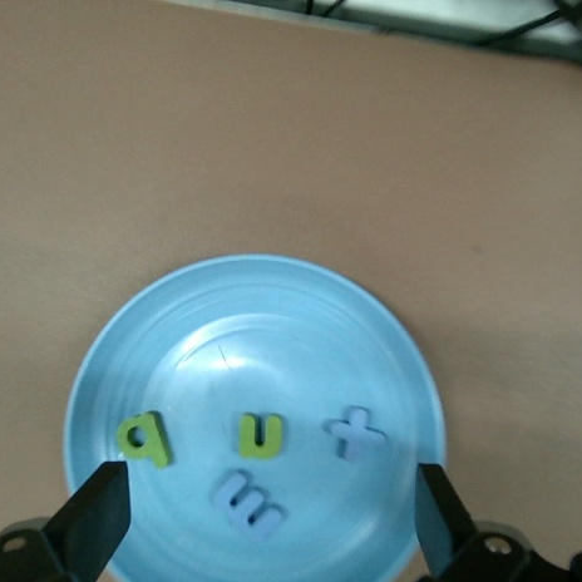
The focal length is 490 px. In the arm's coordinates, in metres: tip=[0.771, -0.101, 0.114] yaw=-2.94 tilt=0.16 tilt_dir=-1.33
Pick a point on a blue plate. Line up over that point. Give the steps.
Blue plate: at (261, 314)
Going straight down, the gripper lands at: (286, 430)
Gap right in the image ≈ -0.013 m
Gap up in the image ≈ 0.066 m
Image right, in the arm's axes = (cos(yaw), sin(yaw)) = (cos(-2.94), sin(-2.94)) = (-0.980, -0.200)
Image up, in the arm's axes = (-sin(yaw), cos(yaw)) = (0.200, -0.980)
Move = gap right × image right + gap up × image up = -0.013 × (-0.980, -0.200) + 0.066 × (0.200, -0.980) = (0.026, -0.062) m
Goal = tip + move = (0.771, -0.101) + (0.026, -0.062) = (0.797, -0.163) m
Length of the move = √(0.026² + (-0.062)²) = 0.067 m
Lined up already (within 0.02 m)? 0.067 ≥ 0.02, so no
